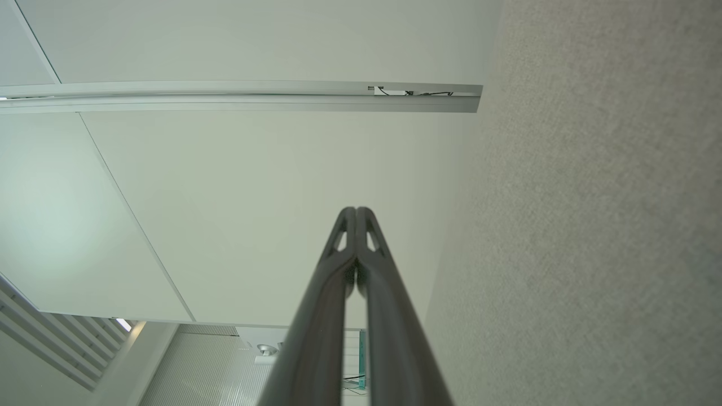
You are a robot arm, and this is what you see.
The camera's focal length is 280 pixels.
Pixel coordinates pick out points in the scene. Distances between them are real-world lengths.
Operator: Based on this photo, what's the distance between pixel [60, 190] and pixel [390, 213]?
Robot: 1.034m.
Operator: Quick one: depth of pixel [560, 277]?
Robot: 0.179m.
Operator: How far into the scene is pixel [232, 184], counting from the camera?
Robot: 0.789m.
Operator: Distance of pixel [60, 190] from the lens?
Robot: 0.826m.
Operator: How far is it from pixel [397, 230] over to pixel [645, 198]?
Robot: 0.754m.
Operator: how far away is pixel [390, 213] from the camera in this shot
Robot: 0.833m.
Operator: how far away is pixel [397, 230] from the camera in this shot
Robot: 0.872m.
